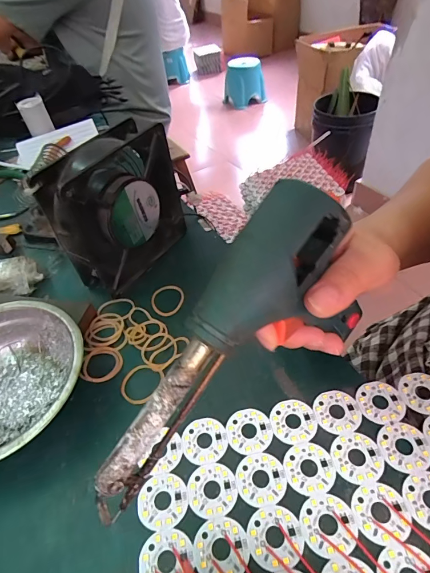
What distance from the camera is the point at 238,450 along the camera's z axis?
224 millimetres

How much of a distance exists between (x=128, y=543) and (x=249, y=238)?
7.31 inches

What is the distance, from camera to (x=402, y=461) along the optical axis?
20.9 cm

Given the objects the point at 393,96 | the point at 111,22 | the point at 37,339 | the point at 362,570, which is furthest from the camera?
the point at 393,96

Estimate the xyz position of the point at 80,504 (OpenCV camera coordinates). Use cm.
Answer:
(-8.5, 13.8, 21.3)

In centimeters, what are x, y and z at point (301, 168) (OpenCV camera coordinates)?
(25.5, -34.6, 105.0)

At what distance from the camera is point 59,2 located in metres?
0.809

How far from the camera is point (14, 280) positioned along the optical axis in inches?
13.65

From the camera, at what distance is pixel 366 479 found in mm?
204

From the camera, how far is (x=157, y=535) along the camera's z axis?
0.640 ft

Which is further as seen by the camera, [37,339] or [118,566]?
[37,339]

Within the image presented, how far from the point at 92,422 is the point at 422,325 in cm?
30.8

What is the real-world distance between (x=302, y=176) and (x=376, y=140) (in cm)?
59.6

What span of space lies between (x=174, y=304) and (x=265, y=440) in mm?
147

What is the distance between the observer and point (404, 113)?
125.4 cm

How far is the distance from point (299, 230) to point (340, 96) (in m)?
1.856

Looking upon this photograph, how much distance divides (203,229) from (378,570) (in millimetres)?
326

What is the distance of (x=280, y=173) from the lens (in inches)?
41.99

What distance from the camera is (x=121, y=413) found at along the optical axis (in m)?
0.253

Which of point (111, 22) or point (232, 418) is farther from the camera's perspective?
point (111, 22)

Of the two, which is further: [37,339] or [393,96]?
[393,96]

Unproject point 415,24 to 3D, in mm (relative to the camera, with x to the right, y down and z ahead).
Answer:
(617, -805, 1124)

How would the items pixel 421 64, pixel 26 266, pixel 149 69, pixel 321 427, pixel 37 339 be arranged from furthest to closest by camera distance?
pixel 421 64 > pixel 149 69 > pixel 26 266 > pixel 37 339 > pixel 321 427
